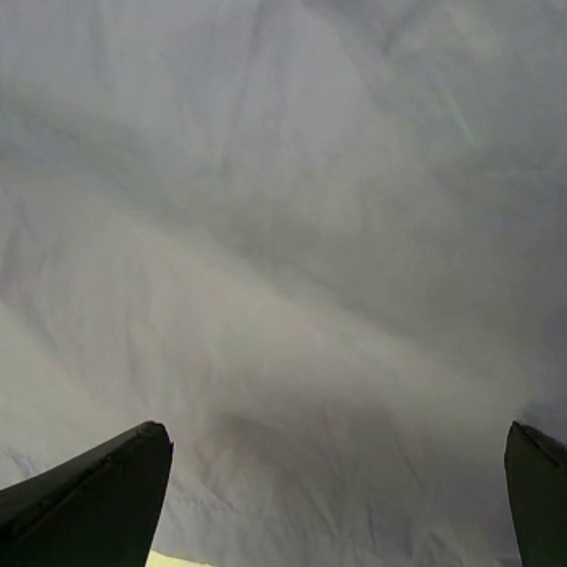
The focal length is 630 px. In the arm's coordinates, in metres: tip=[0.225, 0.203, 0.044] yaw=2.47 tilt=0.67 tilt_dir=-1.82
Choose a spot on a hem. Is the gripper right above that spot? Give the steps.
Hem: pixel (363, 562)
Where the gripper would land: (369, 405)
Gap right in the image ~ -0.004 m
Gap up in the image ~ -0.054 m
Image right, in the arm's axes = (cos(yaw), sin(yaw)) = (cos(2.47), sin(2.47)) = (-0.783, 0.622)
Image up, in the arm's axes = (-sin(yaw), cos(yaw)) = (-0.622, -0.783)
Move = gap right * image right + gap up * image up = -0.004 * (-0.783, 0.622) + (-0.054) * (-0.622, -0.783) = (0.037, 0.040) m
New position = tip + move = (0.225, 0.203) + (0.037, 0.040) = (0.262, 0.243) m
Length of the move = sqrt(0.037**2 + 0.040**2) = 0.054 m
Lined up (within 0.02 m)? 0.054 >= 0.02, so no
